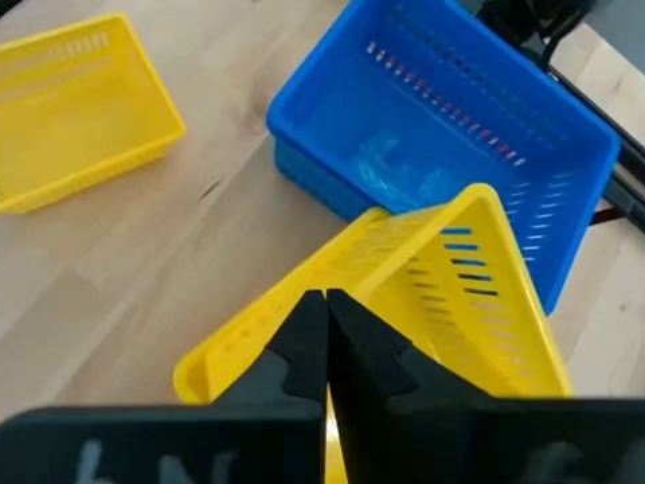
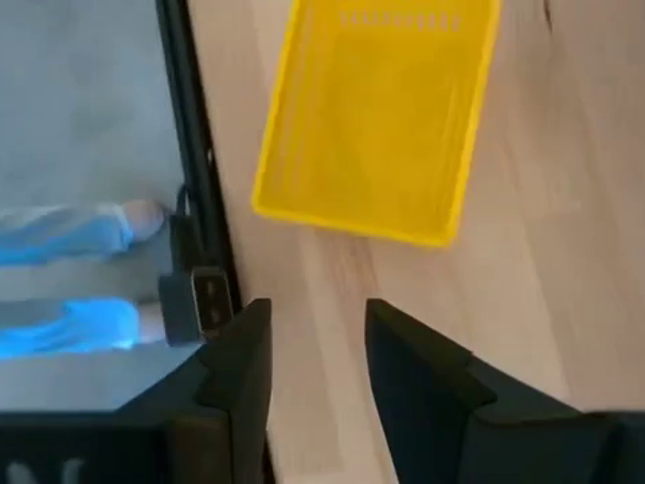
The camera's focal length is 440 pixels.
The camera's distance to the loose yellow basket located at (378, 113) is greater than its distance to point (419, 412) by 213 millimetres.
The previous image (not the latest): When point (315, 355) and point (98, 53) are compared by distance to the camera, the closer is point (315, 355).
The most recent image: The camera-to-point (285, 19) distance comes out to 315 millimetres.
